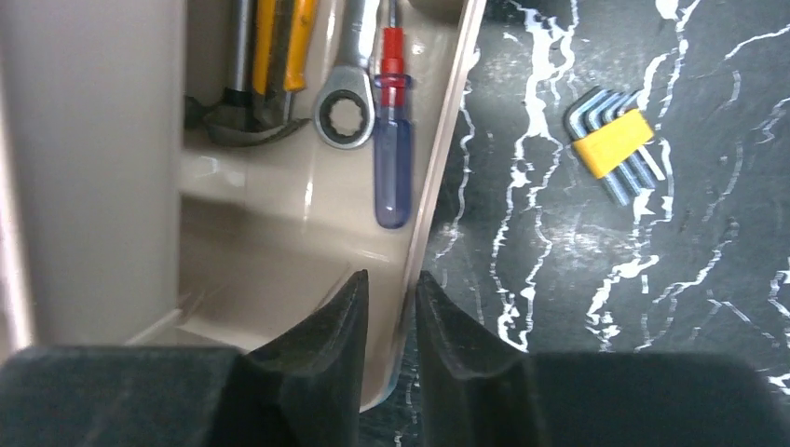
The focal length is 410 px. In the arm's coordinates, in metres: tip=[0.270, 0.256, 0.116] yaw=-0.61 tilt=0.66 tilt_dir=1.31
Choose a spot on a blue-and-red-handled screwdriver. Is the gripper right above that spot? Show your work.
Blue-and-red-handled screwdriver: at (391, 177)
Going straight down, the gripper lands at: (419, 219)
Error right in the image ≈ -0.013 m
Error up in the image ≈ 0.026 m
Image right, in the arm's axes = (cos(yaw), sin(yaw)) = (cos(-0.61), sin(-0.61)) = (0.820, -0.573)
Image up, in the arm's axes = (-sin(yaw), cos(yaw)) = (0.573, 0.820)
Move = error right × image right + error up × image up = -0.013 × (0.820, -0.573) + 0.026 × (0.573, 0.820) = (0.004, 0.029) m
Goal = tip + move = (0.270, 0.256) + (0.004, 0.029) = (0.274, 0.285) m
Length of the move = √(0.004² + 0.029²) = 0.029 m
Lined up (within 0.02 m)? 0.029 ≥ 0.02, so no
